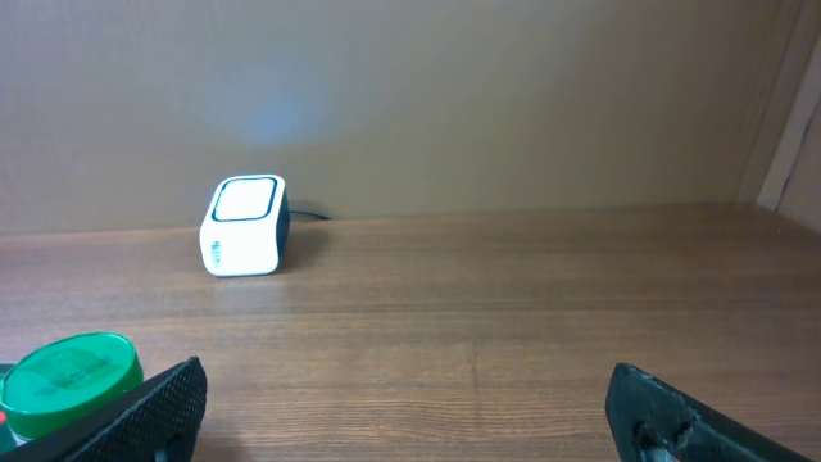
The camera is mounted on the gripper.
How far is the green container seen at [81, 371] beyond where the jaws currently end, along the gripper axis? 11 cm.
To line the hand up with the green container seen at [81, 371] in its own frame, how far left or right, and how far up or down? Left by 19 cm; down by 11 cm.
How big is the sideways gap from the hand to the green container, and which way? Left by 19 cm.
